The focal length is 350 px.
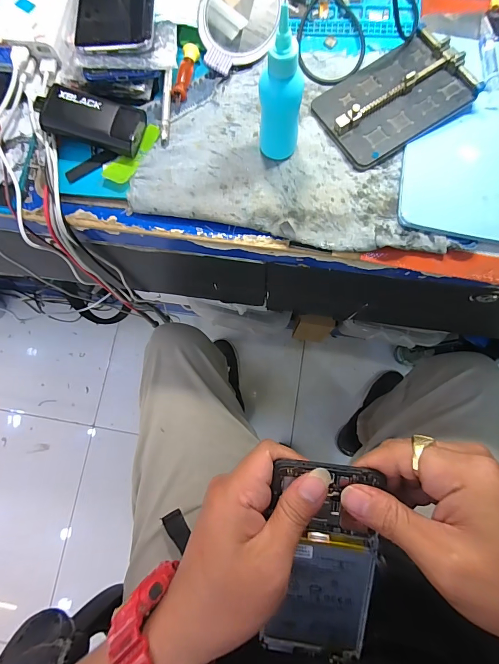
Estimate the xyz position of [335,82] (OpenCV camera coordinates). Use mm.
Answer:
(85, -247, 338)

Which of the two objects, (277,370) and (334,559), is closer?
(334,559)

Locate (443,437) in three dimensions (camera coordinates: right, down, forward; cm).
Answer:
(28.4, 15.4, 50.8)

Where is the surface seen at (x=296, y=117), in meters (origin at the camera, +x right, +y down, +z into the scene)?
(0.040, -0.182, 0.290)

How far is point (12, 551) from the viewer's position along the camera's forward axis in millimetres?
1536

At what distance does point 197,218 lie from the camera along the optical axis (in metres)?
0.321

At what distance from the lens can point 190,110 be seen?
34.2 centimetres

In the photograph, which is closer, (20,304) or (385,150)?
(385,150)

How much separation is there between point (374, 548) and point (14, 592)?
1.966 meters

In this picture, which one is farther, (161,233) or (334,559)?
(161,233)

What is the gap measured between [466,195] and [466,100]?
0.088m

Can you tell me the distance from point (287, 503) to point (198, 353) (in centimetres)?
36.1

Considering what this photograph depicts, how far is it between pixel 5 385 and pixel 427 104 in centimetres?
135.4

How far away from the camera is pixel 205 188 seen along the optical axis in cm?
32.5

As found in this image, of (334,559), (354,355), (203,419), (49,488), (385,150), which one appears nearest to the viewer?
(334,559)

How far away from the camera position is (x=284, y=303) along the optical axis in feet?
1.739

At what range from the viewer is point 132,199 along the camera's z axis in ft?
1.070

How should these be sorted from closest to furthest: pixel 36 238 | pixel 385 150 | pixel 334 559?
pixel 334 559
pixel 385 150
pixel 36 238

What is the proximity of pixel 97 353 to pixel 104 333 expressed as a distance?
0.228ft

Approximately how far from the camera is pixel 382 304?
501mm

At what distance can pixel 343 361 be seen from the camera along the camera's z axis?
1084mm

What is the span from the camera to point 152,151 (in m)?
0.336

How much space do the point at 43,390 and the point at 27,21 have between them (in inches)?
41.14
